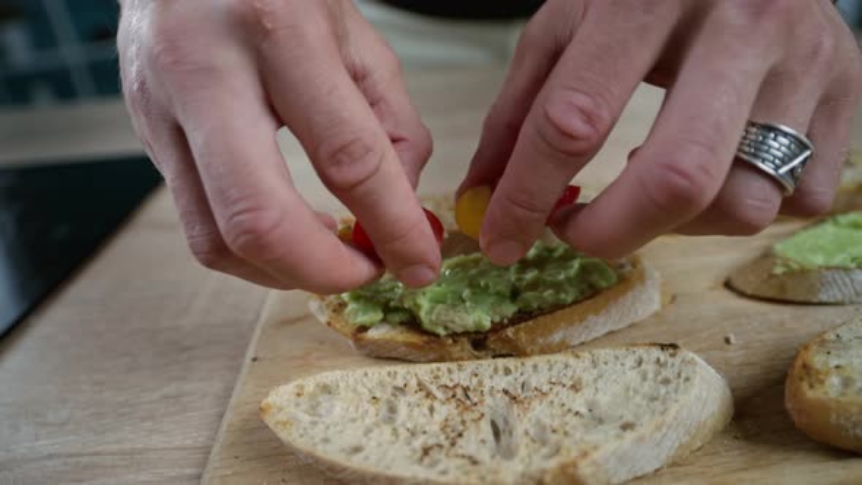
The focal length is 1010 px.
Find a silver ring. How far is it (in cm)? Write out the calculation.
Pixel: (776, 152)
Endpoints: (745, 132), (802, 170)
Apparent span = √((802 - 745)² + (170 - 132)²) = 69 px
True span ≈ 1.8 cm
Distance = focal length × true span / apparent span = 1010 × 1.8 / 69 = 26.3 cm
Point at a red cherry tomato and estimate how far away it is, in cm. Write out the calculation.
Pixel: (368, 246)
Endpoints: (352, 241), (441, 225)
Apparent span = √((441 - 352)² + (241 - 225)²) = 90 px
True span ≈ 2.7 cm
Distance = focal length × true span / apparent span = 1010 × 2.7 / 90 = 30.3 cm
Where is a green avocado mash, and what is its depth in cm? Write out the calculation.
Pixel: (482, 292)
Endpoints: (348, 313), (614, 272)
Apparent span = √((614 - 348)² + (313 - 272)²) = 269 px
True span ≈ 9.3 cm
Distance = focal length × true span / apparent span = 1010 × 9.3 / 269 = 34.9 cm
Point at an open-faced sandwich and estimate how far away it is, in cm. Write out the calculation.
Pixel: (493, 303)
Endpoints: (320, 317), (659, 288)
Apparent span = √((659 - 320)² + (317 - 288)²) = 340 px
True span ≈ 11.5 cm
Distance = focal length × true span / apparent span = 1010 × 11.5 / 340 = 34.2 cm
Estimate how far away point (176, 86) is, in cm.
25.5
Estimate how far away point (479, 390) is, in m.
0.306
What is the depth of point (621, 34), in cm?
26.6
